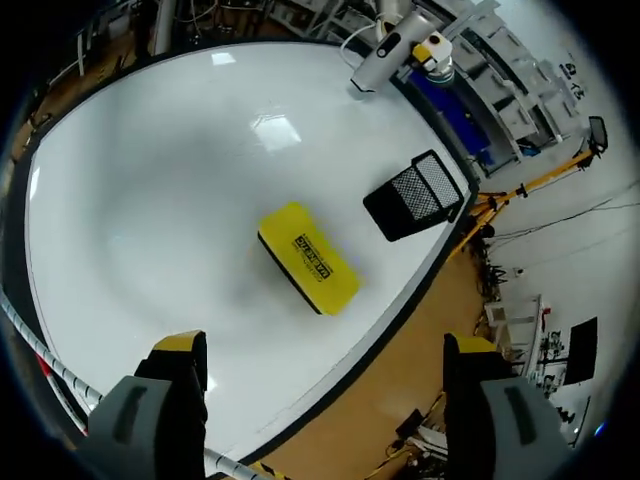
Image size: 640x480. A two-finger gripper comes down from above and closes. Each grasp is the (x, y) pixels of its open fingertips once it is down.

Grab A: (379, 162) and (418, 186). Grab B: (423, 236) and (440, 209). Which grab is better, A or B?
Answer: A

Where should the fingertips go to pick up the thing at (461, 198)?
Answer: [[398, 164], [435, 231]]

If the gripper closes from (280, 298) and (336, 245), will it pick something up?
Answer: Yes

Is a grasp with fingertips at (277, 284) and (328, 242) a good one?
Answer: Yes

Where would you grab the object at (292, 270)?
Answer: [[275, 291], [328, 235]]

